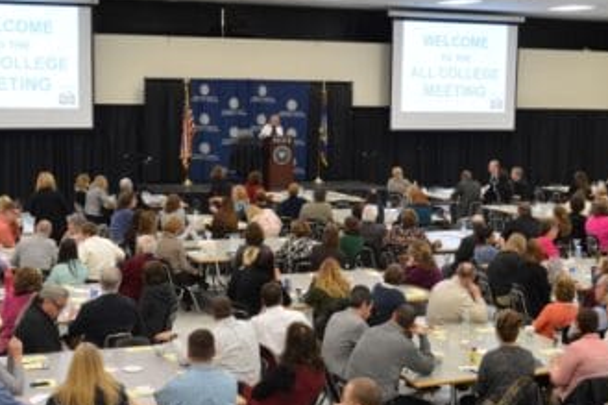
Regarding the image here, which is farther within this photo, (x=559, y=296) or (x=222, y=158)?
(x=222, y=158)

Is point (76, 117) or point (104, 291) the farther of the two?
point (76, 117)

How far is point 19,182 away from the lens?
21486 millimetres

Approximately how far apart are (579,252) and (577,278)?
6.27ft

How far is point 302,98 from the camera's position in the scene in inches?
900

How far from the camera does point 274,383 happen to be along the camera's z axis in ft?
23.5

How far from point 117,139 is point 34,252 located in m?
10.3

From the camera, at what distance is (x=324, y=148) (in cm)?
2303

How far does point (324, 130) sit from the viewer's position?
23.0 m

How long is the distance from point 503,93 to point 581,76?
2.68 meters

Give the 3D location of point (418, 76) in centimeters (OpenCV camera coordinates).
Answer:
(253, -277, 2352)

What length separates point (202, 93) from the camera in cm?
2205

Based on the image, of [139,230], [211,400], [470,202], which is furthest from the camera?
[470,202]

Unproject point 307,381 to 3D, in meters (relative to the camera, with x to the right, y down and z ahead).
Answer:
(0.03, 1.23, 7.25)

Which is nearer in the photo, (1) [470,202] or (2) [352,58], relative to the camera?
(1) [470,202]

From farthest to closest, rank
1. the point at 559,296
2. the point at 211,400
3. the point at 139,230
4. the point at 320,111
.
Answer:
the point at 320,111 → the point at 139,230 → the point at 559,296 → the point at 211,400

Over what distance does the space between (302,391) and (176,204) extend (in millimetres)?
7008

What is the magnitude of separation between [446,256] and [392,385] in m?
8.06

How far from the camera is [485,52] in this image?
23.9 meters

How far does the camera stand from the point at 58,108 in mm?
20934

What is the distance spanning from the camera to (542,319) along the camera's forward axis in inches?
353

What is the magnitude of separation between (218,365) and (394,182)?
1239cm

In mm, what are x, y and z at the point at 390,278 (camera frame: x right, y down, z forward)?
(836, 729, 10185)
